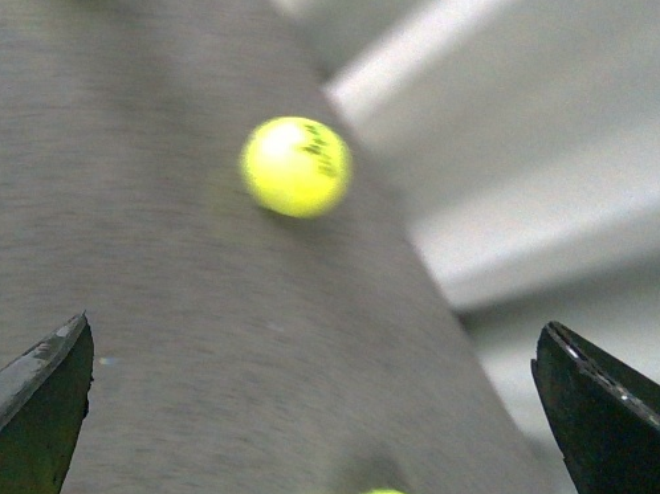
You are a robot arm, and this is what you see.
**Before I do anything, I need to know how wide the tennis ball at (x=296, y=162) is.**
about 7.6 cm

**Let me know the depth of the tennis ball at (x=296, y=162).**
about 33.9 cm

